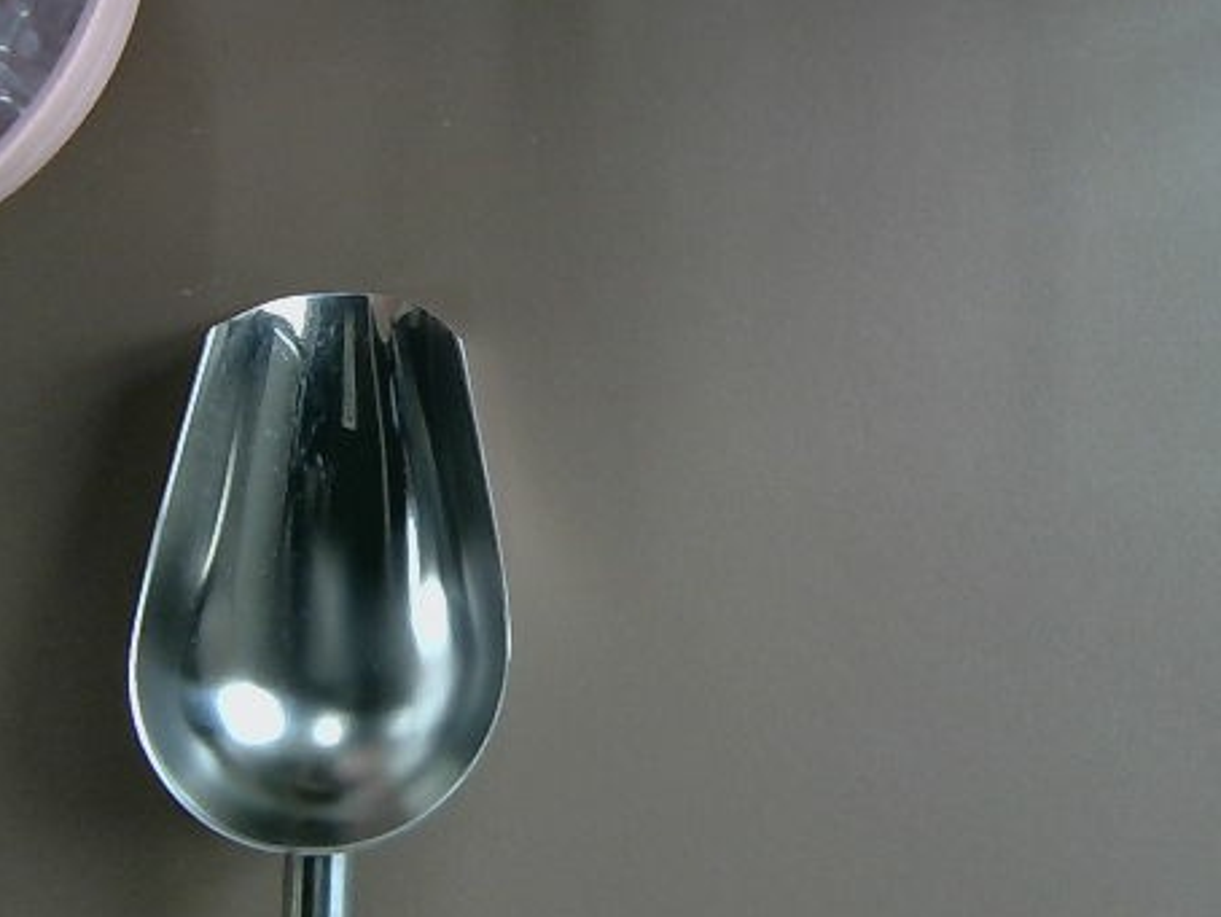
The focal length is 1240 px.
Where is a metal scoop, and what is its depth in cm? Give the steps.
Location: (318, 638)
Edge pixels: (137, 611), (500, 687)
Span in the image = √((500 - 137)² + (687 - 611)²) = 371 px
Physical span ≈ 9.8 cm
Depth = focal length × physical span / span in the image = 1240 × 9.8 / 371 = 32.8 cm
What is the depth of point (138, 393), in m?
0.36
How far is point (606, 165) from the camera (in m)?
0.37
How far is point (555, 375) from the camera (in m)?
0.37
